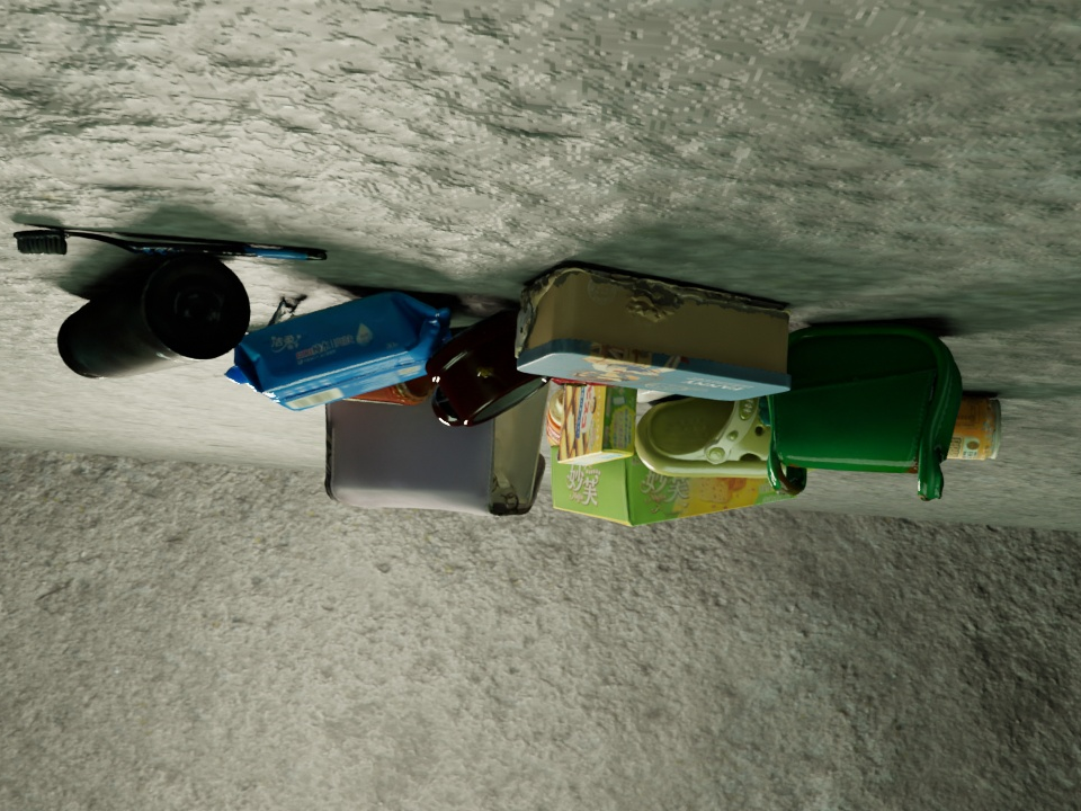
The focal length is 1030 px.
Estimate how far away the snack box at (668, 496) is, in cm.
106.1
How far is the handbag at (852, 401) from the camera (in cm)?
71.4
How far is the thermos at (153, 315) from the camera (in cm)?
75.1
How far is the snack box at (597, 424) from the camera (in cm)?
92.1
